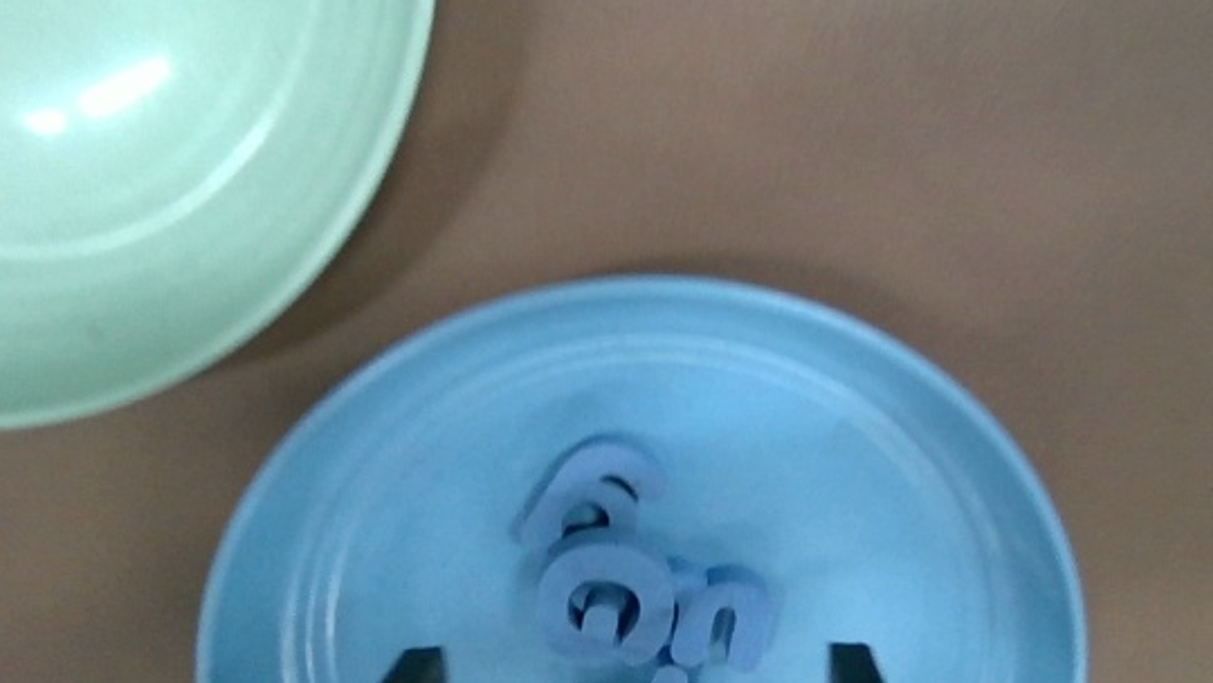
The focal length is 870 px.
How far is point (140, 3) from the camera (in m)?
0.170
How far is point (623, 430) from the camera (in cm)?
19.7
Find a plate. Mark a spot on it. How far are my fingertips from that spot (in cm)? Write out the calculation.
Where the fingertips would meet: pixel (639, 675), depth ≈ 16.4 cm
Plate: pixel (830, 466), depth ≈ 20.1 cm
Ahead = object depth − fingertip depth = 20.1 − 16.4 = 3.7 cm
Right of the fingertips ≈ 4.2 cm
Down from the fingertips ≈ -3.5 cm
Straight-line distance = √(ahead² + right² + down²) = √(3.7² + 4.2² + (-3.5)²) = 6.6 cm
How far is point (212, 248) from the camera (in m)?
0.172
